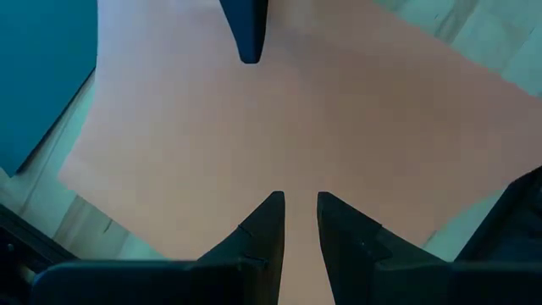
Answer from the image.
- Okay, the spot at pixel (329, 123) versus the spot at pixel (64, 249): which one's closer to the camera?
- The spot at pixel (329, 123)
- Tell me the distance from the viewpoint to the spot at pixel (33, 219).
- About 0.273m
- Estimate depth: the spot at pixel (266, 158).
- About 0.240m
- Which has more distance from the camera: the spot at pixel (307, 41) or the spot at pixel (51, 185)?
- The spot at pixel (51, 185)
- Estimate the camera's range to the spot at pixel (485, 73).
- About 0.215m
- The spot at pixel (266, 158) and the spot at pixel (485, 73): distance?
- About 0.189m
